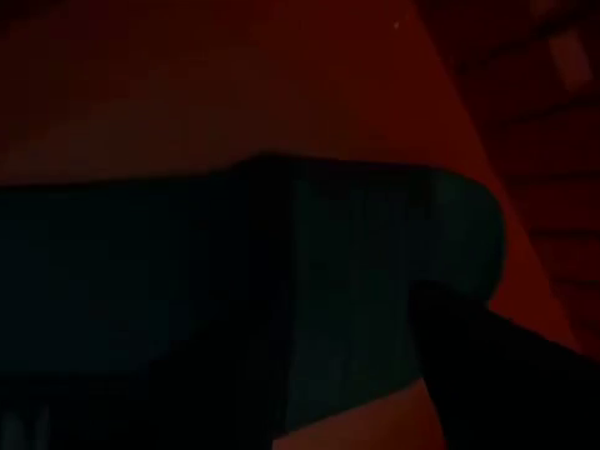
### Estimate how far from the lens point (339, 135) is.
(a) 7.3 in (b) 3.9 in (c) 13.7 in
a

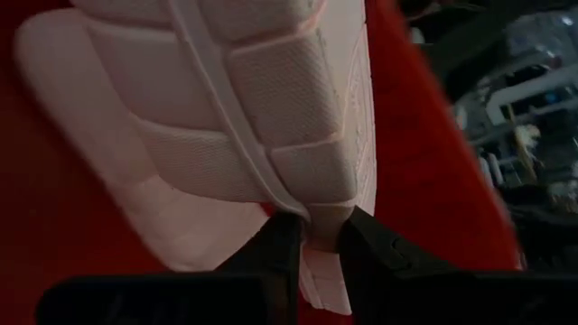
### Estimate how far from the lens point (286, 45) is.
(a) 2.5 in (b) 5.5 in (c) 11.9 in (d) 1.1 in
a

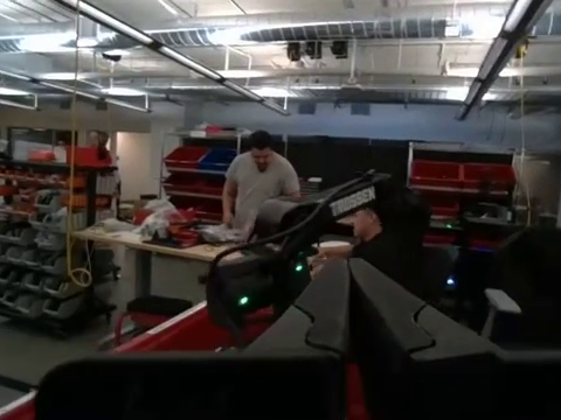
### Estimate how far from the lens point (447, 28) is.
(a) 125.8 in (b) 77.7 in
a

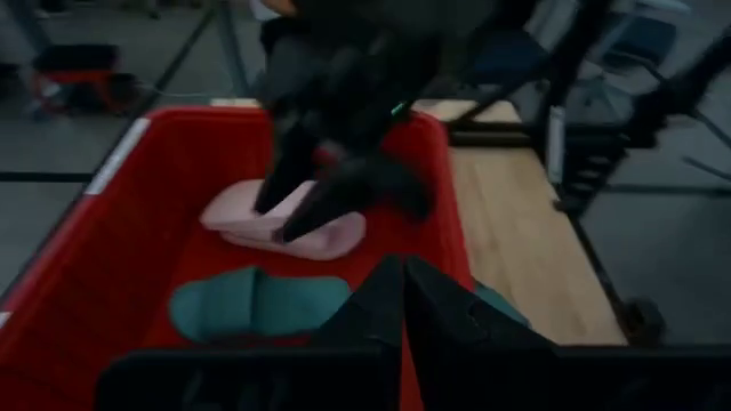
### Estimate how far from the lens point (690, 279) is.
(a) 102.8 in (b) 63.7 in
b

